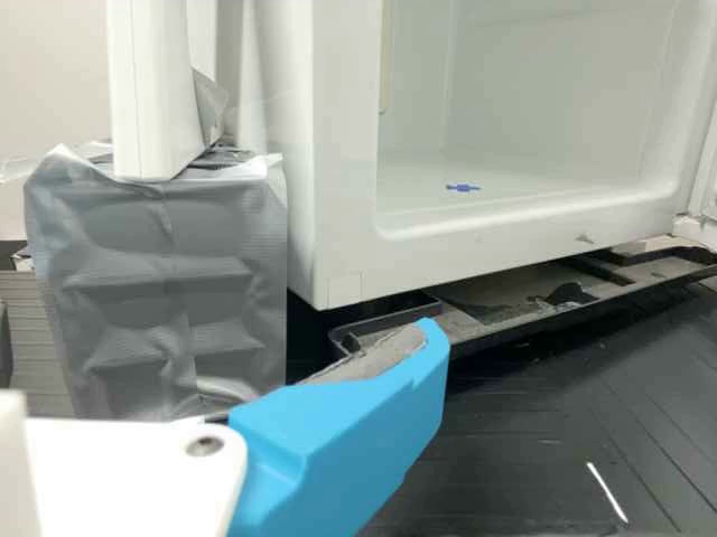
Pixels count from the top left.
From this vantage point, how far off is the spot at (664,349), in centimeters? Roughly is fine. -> about 29 cm
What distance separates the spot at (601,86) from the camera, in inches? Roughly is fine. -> about 15 in
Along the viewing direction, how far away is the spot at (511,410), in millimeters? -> about 243 mm
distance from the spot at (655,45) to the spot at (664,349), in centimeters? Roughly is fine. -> about 22 cm
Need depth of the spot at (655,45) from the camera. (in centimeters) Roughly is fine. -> about 35 cm
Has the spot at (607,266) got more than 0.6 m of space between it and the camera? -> no
